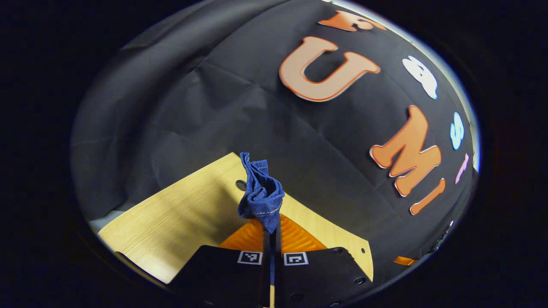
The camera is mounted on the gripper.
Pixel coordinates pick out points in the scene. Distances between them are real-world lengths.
Give an estimate of the distance between pixel 190,185 and pixel 312,73. Don't use digits.
Answer:
fifty-four centimetres
What's the distance from my viewpoint to pixel 257,87? Don't use digits.
Answer:
thirty-nine centimetres
What's the depth of pixel 312,73 in this frame? Don't use digits.
Answer:
thirty-two centimetres
Can you estimate how far pixel 265,143 is from pixel 257,87? Don't use digits.
Answer:
twenty-three centimetres
depth from camera for pixel 190,185
Don't use digits.
Answer:
thirty-seven centimetres
